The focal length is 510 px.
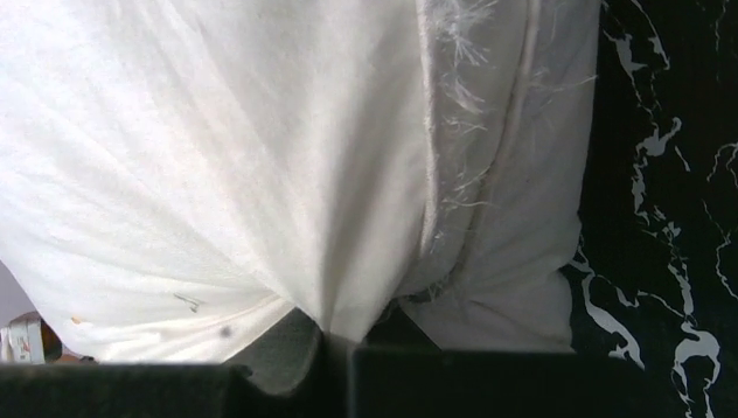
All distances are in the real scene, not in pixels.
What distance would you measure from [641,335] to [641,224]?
6.4cm

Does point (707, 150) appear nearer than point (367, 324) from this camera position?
No

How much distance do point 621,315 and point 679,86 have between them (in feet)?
0.400

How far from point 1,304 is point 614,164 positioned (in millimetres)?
859

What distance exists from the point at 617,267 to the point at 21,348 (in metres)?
0.433

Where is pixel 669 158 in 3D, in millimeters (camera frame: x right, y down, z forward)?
(126, -21, 208)

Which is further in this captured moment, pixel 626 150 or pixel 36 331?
pixel 36 331

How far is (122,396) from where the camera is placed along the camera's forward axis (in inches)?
1.27

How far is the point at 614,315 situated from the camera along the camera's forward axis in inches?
10.31

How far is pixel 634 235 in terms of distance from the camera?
235 millimetres

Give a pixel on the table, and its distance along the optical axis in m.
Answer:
(725,165), 0.192 m

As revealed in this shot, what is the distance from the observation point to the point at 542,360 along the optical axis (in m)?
0.033

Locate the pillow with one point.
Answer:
(211, 141)

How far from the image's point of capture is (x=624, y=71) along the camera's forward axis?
0.209 meters

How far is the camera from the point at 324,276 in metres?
0.104

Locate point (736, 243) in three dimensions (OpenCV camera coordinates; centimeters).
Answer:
(14.9, 1.4, 20.0)

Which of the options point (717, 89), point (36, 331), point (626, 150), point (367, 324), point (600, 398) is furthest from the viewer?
point (36, 331)

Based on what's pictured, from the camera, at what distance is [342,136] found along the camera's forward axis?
0.102 metres

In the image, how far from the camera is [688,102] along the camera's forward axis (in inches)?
7.63
